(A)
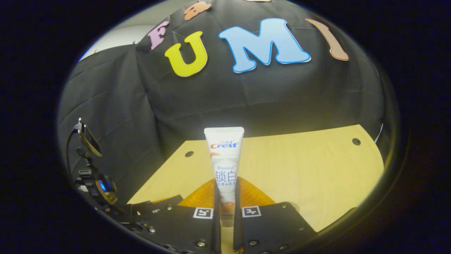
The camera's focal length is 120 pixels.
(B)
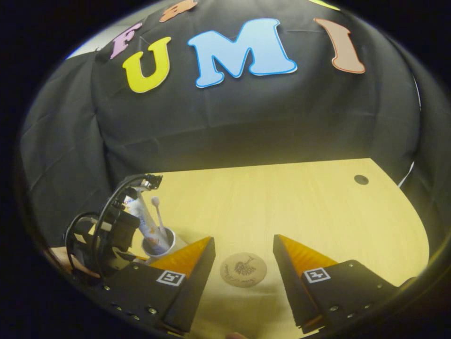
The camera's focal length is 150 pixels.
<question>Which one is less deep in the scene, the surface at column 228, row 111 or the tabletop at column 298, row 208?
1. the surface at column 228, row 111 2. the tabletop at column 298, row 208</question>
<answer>2. the tabletop at column 298, row 208</answer>
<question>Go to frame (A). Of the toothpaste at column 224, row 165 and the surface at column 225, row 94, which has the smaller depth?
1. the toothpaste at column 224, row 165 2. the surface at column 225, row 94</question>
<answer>1. the toothpaste at column 224, row 165</answer>
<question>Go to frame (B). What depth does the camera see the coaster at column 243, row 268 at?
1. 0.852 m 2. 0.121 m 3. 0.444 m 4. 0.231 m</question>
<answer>4. 0.231 m</answer>
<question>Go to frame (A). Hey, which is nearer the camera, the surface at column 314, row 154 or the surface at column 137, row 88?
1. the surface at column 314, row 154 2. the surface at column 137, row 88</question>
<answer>1. the surface at column 314, row 154</answer>
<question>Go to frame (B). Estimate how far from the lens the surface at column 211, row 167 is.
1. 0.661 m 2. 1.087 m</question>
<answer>1. 0.661 m</answer>
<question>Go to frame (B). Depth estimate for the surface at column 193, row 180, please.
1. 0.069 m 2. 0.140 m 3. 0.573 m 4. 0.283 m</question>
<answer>3. 0.573 m</answer>
